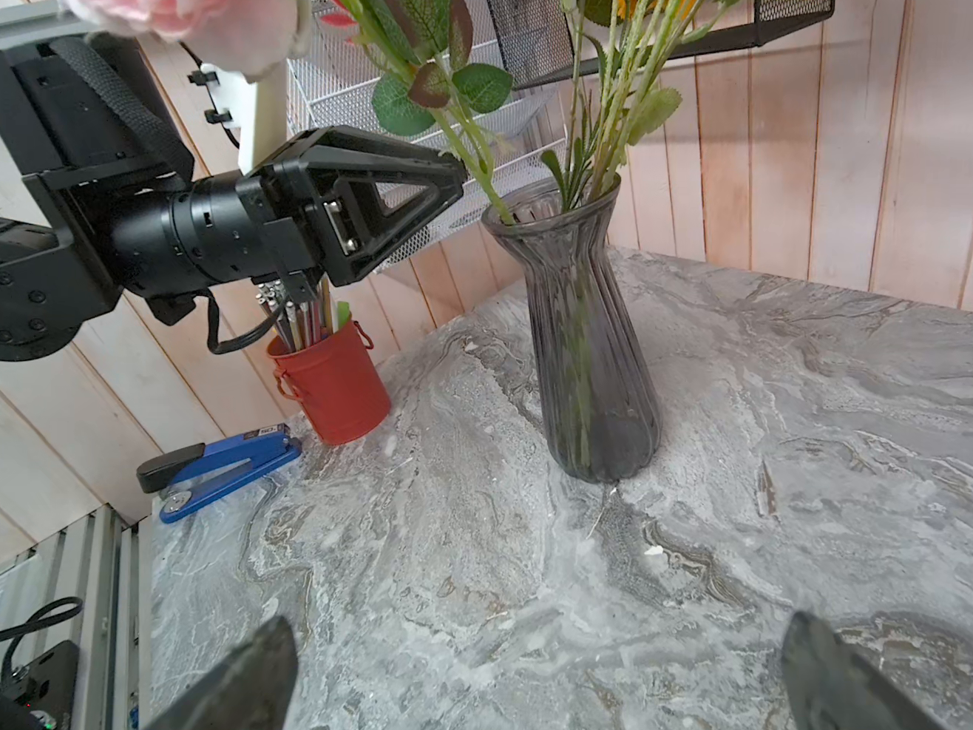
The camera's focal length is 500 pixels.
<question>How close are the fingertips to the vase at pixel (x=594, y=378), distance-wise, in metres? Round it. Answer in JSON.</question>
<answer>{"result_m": 0.28}</answer>
